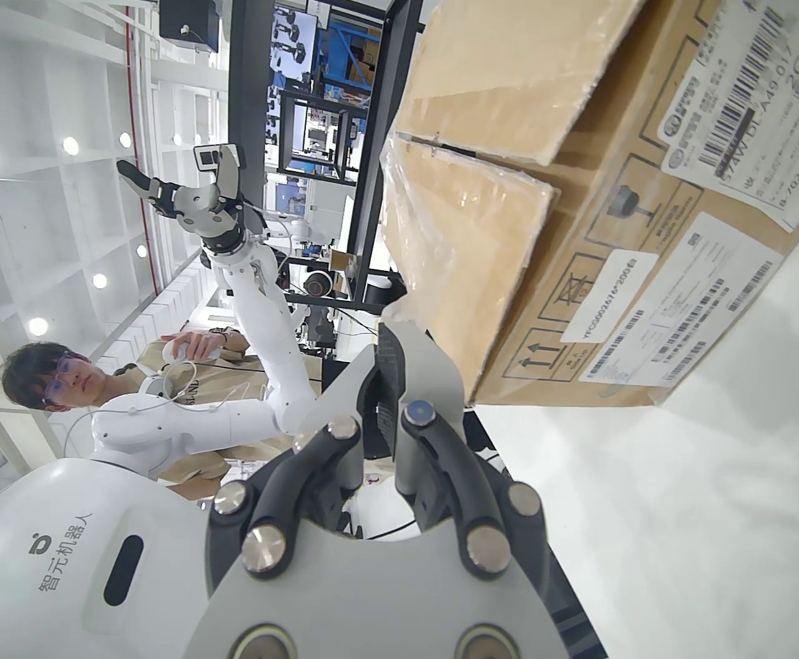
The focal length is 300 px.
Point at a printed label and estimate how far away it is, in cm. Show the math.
Location: (625, 271)
Edges: (580, 342), (637, 251)
Size in the image = √((637 − 580)² + (342 − 251)²) = 107 px
Physical size ≈ 5.1 cm
Depth = focal length × physical size / size in the image = 300 × 5.1 / 107 = 14.3 cm
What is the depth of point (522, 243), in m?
0.125
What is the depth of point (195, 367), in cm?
85.4
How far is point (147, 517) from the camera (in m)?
0.334
